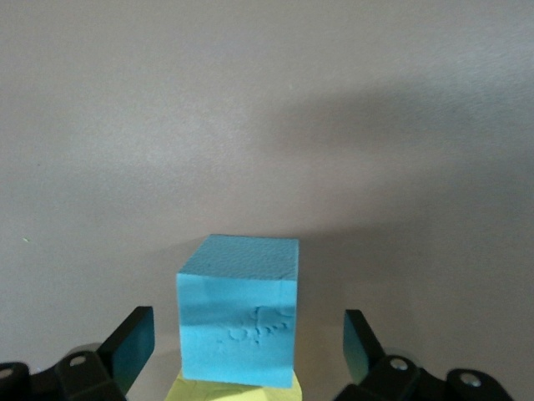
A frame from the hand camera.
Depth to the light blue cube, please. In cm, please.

16.1

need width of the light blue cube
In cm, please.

5.8

